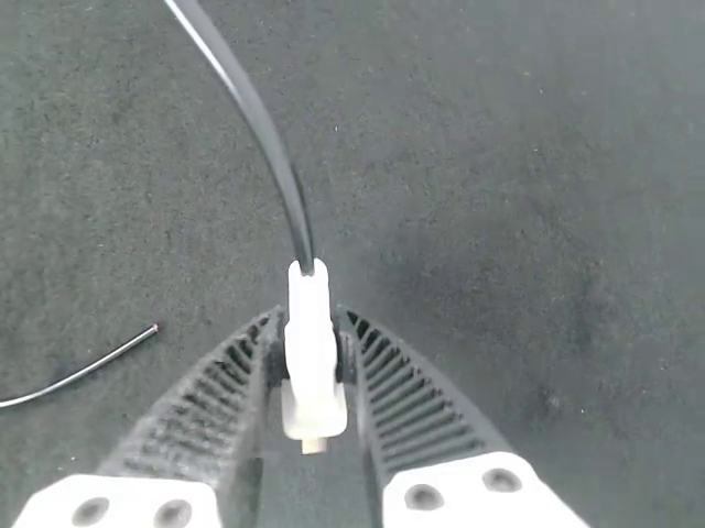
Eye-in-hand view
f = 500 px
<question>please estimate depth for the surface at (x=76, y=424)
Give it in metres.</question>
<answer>0.186 metres, roughly.</answer>
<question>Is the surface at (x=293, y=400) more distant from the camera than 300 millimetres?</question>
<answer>no</answer>
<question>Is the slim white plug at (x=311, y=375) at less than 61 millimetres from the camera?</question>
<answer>no</answer>
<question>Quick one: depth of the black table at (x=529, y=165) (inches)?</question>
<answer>9.5 inches, roughly.</answer>
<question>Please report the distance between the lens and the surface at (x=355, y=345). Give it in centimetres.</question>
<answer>11.6 centimetres from the camera.</answer>
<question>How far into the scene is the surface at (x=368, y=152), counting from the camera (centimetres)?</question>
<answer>Roughly 23.0 centimetres.</answer>
